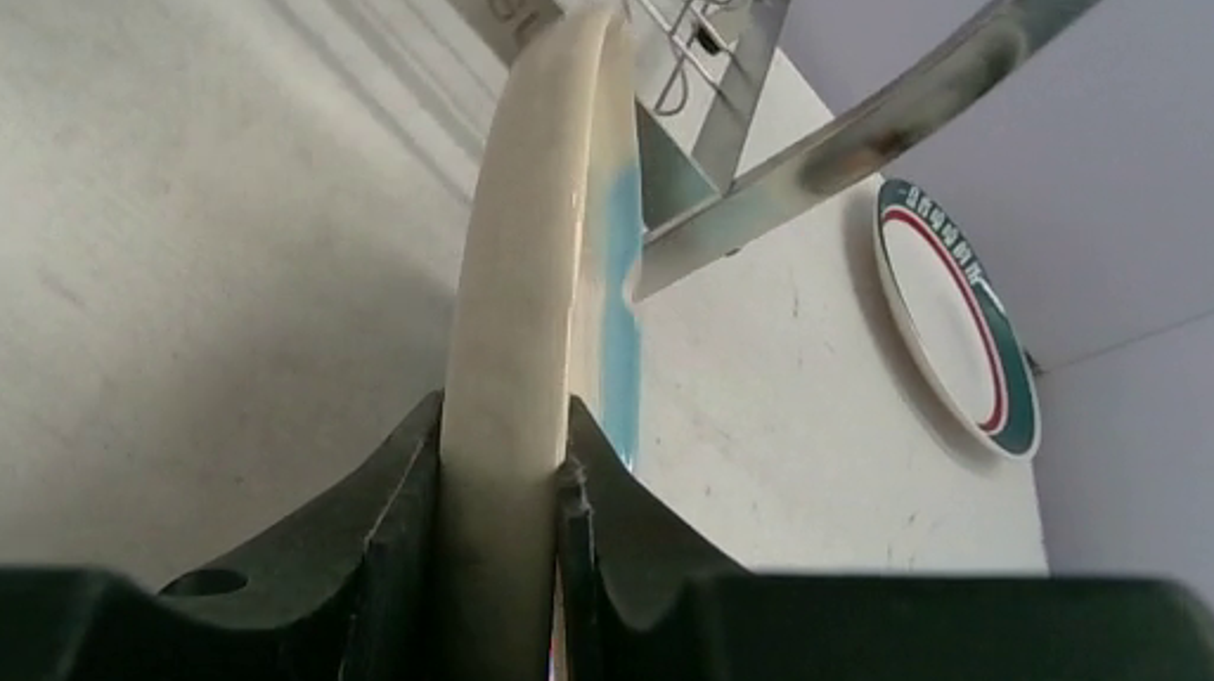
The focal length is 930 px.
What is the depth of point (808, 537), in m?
0.406
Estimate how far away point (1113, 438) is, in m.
0.690
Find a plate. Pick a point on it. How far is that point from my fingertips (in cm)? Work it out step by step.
Where the fingertips would meet: at (501, 415), depth ≈ 14.9 cm
Plate: at (947, 308), depth ≈ 65.1 cm
Ahead = object depth - fingertip depth = 65.1 - 14.9 = 50.2 cm
Right of the fingertips ≈ 29.3 cm
Down from the fingertips ≈ -1.9 cm
Straight-line distance = sqrt(ahead^2 + right^2 + down^2) = sqrt(50.2^2 + 29.3^2 + (-1.9)^2) = 58.2 cm
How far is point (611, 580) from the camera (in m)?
0.074
